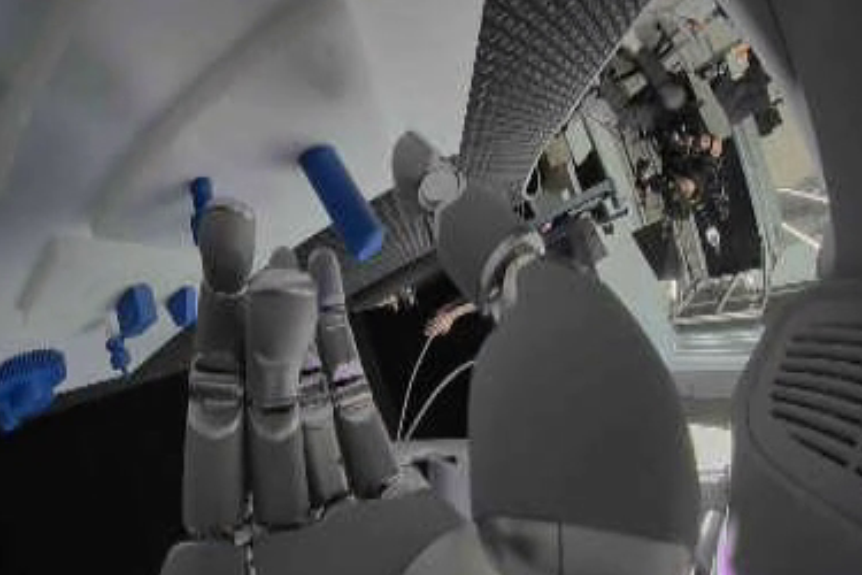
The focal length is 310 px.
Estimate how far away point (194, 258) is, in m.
0.148
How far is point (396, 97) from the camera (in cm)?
12.5
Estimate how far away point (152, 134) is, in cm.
6.8
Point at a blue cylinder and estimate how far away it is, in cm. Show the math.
Position in the image: (343, 201)
Edges: (310, 147), (374, 253)
Size in pixels = √((374 - 310)² + (253 - 147)²) = 124 px
Real size ≈ 4.8 cm
Depth = focal length · real size / size in pixels = 310 · 4.8 / 124 = 12.0 cm
